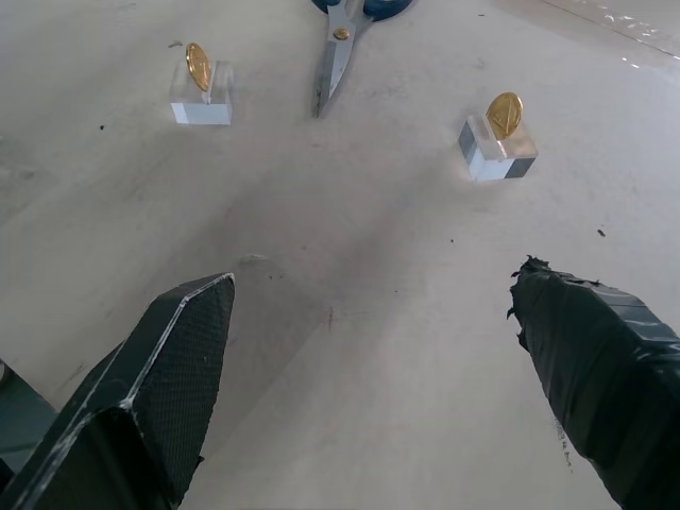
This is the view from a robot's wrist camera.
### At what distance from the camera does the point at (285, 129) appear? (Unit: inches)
8.8 in

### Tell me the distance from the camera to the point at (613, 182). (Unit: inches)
8.8 in

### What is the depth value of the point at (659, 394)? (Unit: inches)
2.4 in

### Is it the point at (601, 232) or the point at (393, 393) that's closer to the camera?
The point at (393, 393)

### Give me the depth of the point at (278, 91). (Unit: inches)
9.4 in

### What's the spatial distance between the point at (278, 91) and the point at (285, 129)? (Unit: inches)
1.2 in

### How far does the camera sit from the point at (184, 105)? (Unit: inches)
8.4 in

